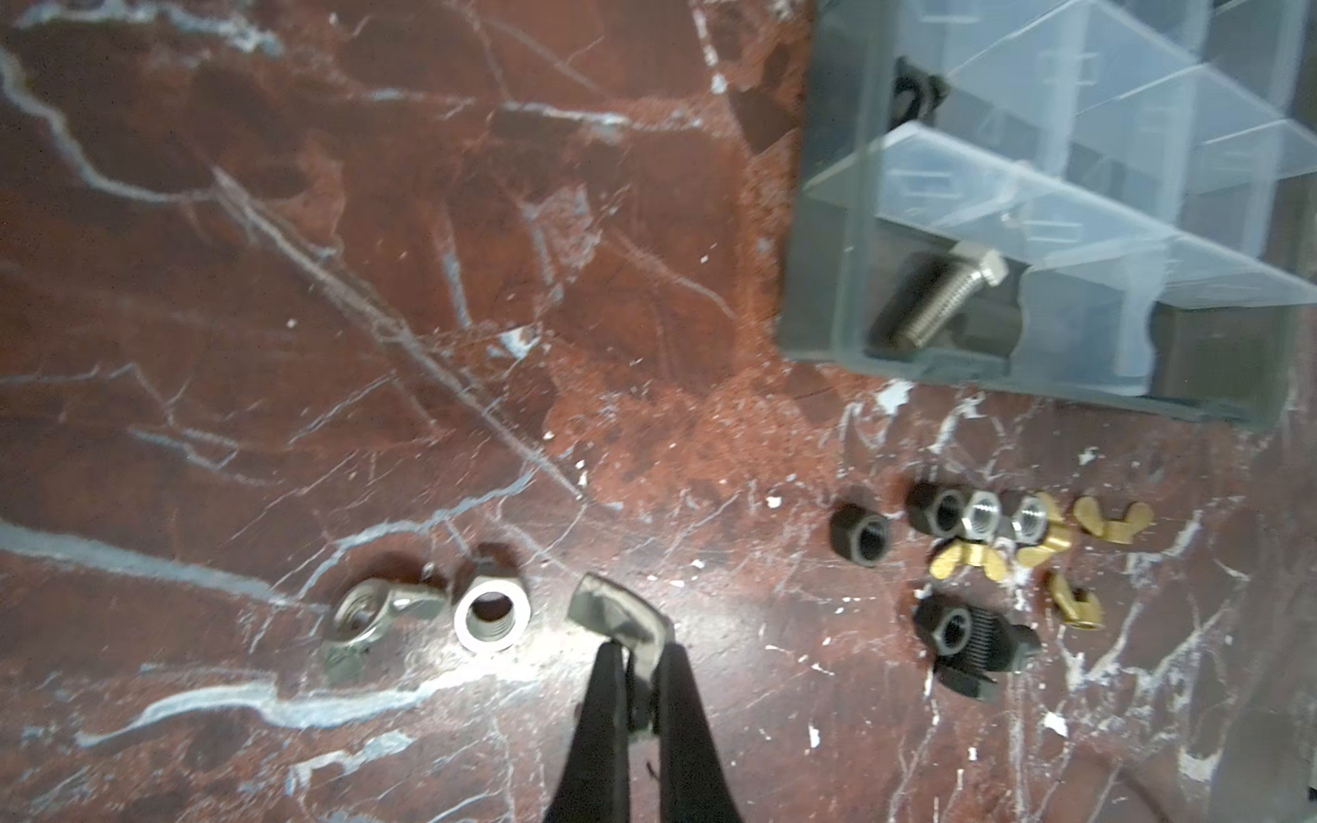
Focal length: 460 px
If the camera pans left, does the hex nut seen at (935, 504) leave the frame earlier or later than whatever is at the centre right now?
earlier
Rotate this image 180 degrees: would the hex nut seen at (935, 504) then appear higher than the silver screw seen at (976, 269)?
yes
